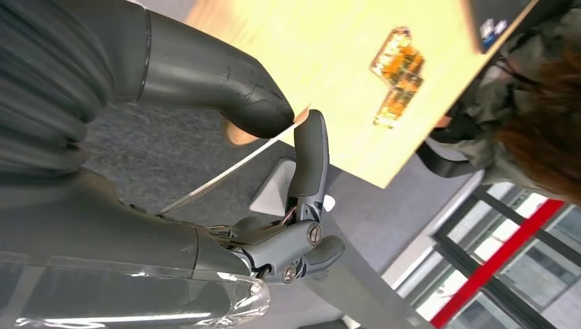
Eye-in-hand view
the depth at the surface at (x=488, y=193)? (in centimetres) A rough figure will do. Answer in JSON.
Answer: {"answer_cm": 298}
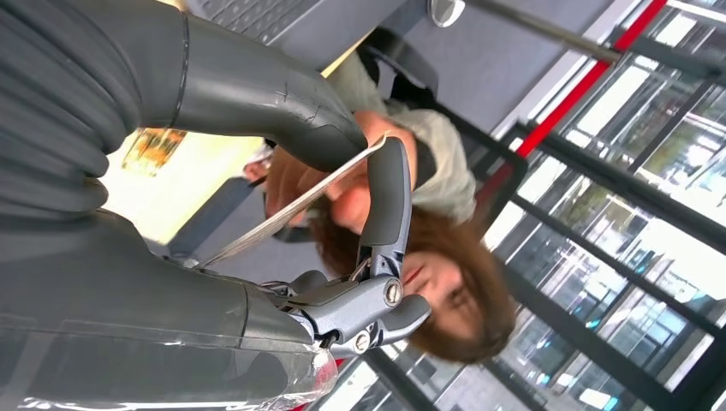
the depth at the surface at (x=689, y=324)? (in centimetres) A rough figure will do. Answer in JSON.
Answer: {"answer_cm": 275}
